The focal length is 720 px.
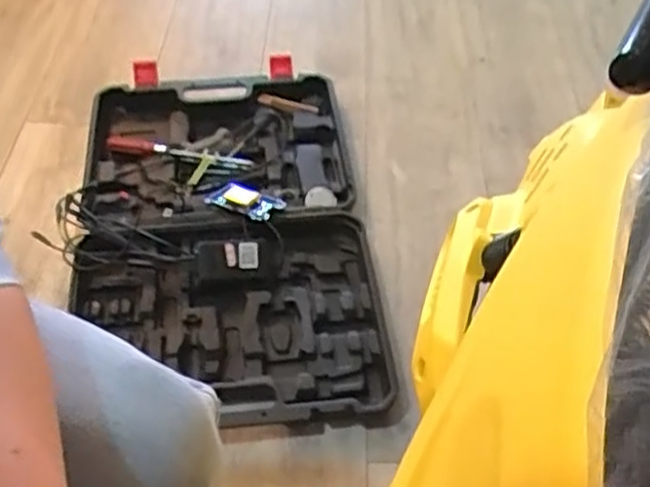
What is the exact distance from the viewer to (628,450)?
214 millimetres

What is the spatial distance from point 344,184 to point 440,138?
0.18m

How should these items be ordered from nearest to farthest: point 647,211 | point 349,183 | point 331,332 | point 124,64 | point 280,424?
1. point 647,211
2. point 280,424
3. point 331,332
4. point 349,183
5. point 124,64

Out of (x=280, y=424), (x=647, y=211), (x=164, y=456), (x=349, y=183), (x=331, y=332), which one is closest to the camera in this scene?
(x=647, y=211)

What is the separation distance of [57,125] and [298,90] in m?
0.40

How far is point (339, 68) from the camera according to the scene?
1187 mm

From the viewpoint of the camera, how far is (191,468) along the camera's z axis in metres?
0.36

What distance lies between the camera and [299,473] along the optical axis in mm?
844

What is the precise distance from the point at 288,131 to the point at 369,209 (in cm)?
19.6

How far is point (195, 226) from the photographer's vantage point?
1.02 metres

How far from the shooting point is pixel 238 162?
1108mm

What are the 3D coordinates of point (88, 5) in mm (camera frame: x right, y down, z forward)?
(-453, -456, 1374)

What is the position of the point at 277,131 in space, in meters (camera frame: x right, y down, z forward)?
(-0.076, -0.178, 1.141)

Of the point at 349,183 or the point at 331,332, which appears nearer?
the point at 331,332

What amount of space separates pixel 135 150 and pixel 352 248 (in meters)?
0.38

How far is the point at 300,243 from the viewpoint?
3.431 ft

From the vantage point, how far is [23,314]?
0.33 meters

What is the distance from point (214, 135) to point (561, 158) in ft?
1.93

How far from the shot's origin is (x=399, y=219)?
3.459 feet

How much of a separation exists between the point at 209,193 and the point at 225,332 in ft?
0.75

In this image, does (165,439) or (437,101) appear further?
(437,101)

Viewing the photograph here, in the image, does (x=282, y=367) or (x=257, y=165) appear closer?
(x=282, y=367)

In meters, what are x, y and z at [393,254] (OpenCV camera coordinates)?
(0.099, 0.016, 1.042)
